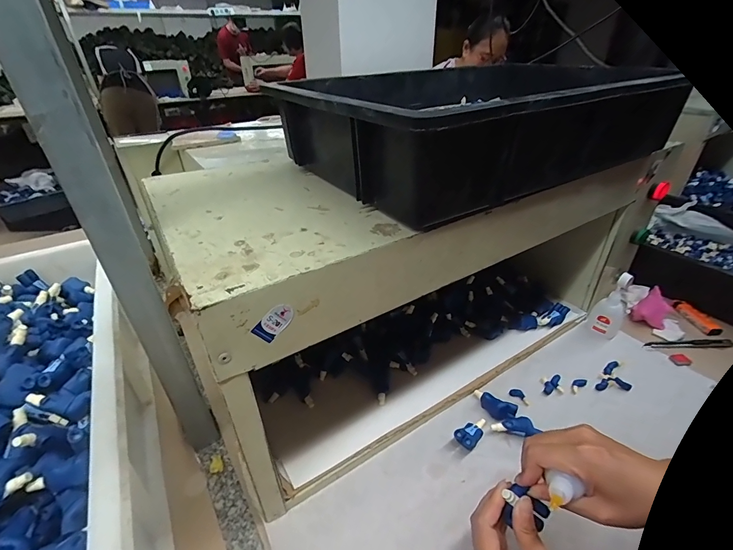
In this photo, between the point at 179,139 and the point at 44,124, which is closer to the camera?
the point at 44,124

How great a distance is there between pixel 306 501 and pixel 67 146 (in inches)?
15.15

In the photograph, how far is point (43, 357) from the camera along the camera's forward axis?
0.379 metres

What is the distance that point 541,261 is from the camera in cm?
64.5

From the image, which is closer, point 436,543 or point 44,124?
point 44,124

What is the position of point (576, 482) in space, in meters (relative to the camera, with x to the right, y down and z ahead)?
(0.159, 0.158, 0.275)

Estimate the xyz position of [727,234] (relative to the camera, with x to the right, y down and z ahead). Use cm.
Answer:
(73.5, -8.2, 73.6)

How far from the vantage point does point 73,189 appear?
25.7 cm

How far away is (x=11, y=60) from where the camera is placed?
0.697 feet

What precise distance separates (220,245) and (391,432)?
0.300 meters

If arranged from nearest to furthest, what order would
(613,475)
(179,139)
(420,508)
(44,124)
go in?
1. (44,124)
2. (613,475)
3. (420,508)
4. (179,139)

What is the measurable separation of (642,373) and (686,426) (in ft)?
0.271

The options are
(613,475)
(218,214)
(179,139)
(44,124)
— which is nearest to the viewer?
(44,124)

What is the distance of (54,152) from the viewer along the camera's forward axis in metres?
0.241

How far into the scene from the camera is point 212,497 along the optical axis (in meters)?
0.390

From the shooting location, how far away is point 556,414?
1.562 feet

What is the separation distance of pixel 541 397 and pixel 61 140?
569 mm

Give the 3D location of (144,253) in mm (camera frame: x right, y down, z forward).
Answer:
(-187, -18, 305)

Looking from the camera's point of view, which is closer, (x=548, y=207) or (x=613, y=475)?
(x=613, y=475)

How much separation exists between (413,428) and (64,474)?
1.122ft

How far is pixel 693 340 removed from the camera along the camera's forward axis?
56.2cm

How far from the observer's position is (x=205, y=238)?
0.294m

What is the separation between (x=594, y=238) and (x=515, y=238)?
0.310m
